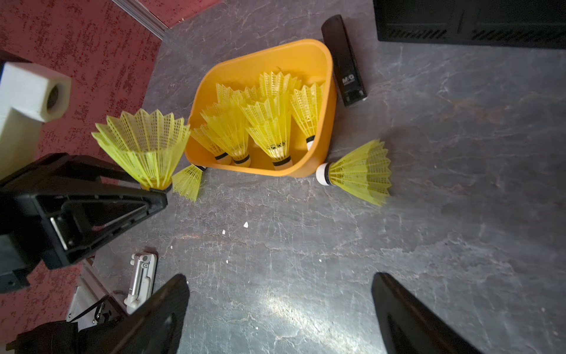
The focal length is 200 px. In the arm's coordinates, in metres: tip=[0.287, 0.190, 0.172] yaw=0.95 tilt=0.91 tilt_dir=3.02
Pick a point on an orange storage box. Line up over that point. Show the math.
Orange storage box: at (263, 58)
Spot straight below the gripper: (354, 260)
Gap right in the image ≈ -0.086 m
Gap up in the image ≈ 0.253 m
Image right, in the arm's axes = (cos(yaw), sin(yaw)) = (cos(0.95), sin(0.95)) = (0.582, 0.813)
Image up, in the arm's axes = (-sin(yaw), cos(yaw)) = (-0.813, 0.582)
Move = gap right × image right + gap up × image up = -0.086 × (0.582, 0.813) + 0.253 × (-0.813, 0.582) = (-0.256, 0.077) m
New position = tip + move = (0.287, 0.190) + (-0.256, 0.077) = (0.031, 0.267) m
Distance to move = √((-0.256)² + 0.077²) = 0.267 m
Lined up already (within 0.02 m)? 0.267 ≥ 0.02, so no
